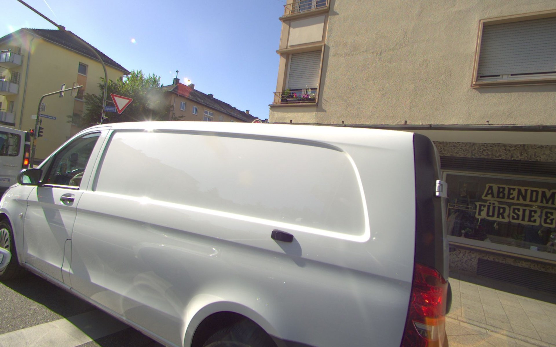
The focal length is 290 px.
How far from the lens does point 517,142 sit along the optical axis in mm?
5896

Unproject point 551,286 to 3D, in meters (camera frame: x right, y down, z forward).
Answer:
(5.31, 1.98, 5.58)

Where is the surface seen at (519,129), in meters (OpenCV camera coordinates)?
(4.26, -0.89, 5.07)

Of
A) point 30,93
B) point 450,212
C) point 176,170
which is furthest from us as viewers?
point 30,93

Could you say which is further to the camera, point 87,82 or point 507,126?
point 87,82

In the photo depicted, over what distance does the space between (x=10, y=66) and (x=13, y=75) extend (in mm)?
1618

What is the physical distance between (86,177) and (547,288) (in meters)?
7.88

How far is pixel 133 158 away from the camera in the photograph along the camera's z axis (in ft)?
7.77

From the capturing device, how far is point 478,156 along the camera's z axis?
6.34 meters

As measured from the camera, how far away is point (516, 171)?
5.94 metres

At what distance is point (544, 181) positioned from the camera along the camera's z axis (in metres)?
5.99

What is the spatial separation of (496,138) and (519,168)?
85 cm

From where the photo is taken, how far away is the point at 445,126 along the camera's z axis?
5.63m

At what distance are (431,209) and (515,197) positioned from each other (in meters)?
6.15

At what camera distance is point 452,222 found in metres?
1.27

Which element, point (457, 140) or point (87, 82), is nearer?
point (457, 140)

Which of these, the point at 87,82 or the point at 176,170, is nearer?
the point at 176,170

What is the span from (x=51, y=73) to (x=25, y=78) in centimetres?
233

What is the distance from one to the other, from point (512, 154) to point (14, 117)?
38132 mm

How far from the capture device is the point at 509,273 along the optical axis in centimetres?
590

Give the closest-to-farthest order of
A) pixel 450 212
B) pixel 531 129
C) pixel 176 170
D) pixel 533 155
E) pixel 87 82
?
pixel 450 212 → pixel 176 170 → pixel 531 129 → pixel 533 155 → pixel 87 82

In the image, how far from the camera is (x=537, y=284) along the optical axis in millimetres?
5677

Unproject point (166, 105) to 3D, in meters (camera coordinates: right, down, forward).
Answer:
(-16.93, -10.94, 42.76)
